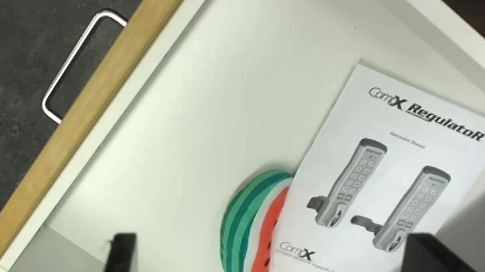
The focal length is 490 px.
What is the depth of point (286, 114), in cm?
44.6
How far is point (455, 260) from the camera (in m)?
0.14
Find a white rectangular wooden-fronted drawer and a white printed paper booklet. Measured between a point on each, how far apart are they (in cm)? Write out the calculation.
White rectangular wooden-fronted drawer: pixel (177, 125), depth ~ 46.6 cm
White printed paper booklet: pixel (383, 187), depth ~ 46.1 cm
Offset in the image plane ~ 20.1 cm
Depth offset = 46.6 - 46.1 = 0.5 cm
Total distance = sqrt(offset in the image plane**2 + depth offset**2) = sqrt(20.1**2 + 0.5**2) = 20.1 cm
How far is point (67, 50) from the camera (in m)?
1.23
